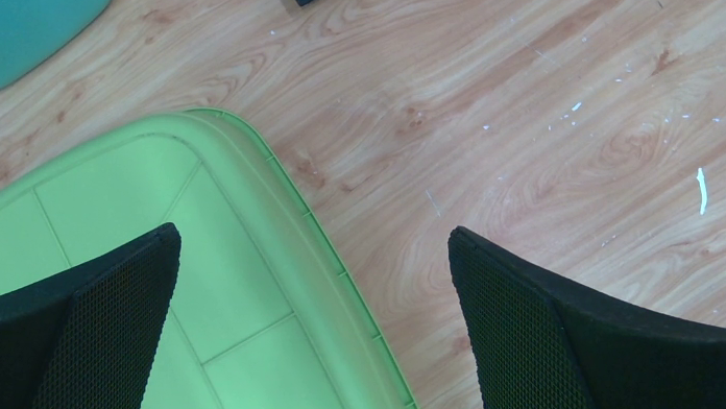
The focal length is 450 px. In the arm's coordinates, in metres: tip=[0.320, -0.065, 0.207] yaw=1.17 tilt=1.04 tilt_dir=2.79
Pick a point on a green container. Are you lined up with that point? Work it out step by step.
Green container: pixel (274, 355)
Where the gripper would land, going straight down: (337, 244)
Offset right in the image: about -0.031 m
Offset up in the image: about -0.064 m
Image right, in the arm's axes = (cos(yaw), sin(yaw)) = (cos(1.17), sin(1.17)) = (0.390, 0.921)
Image up, in the arm's axes = (-sin(yaw), cos(yaw)) = (-0.921, 0.390)
Move = offset right * image right + offset up * image up = -0.031 * (0.390, 0.921) + (-0.064) * (-0.921, 0.390) = (0.047, -0.054) m
New position = tip + move = (0.320, -0.065) + (0.047, -0.054) = (0.367, -0.119) m
Length of the move = sqrt(0.047^2 + (-0.054)^2) = 0.072 m
Lined up (within 0.02 m)? 0.072 >= 0.02, so no
